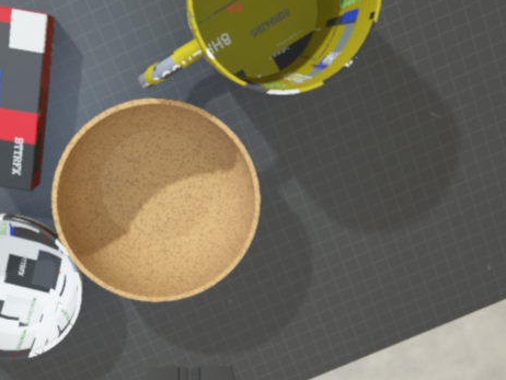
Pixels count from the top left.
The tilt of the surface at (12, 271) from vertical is 90°.
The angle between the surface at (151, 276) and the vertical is 18°.
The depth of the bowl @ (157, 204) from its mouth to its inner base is 5.6 cm.
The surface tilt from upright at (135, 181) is 90°.
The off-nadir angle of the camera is 14°.
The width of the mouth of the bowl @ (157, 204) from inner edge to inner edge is 12.2 cm.
